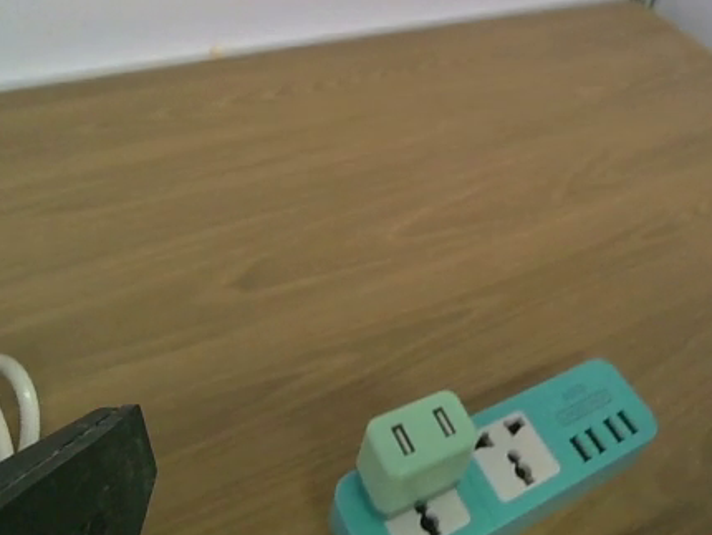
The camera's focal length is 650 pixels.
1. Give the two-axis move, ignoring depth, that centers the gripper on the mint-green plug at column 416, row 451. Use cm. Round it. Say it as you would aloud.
left by one centimetre, down by eleven centimetres
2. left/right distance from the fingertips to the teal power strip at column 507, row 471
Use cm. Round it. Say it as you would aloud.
right by three centimetres
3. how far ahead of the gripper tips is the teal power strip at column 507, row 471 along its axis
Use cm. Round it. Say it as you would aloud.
fourteen centimetres
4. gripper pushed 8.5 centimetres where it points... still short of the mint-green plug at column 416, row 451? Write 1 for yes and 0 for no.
1
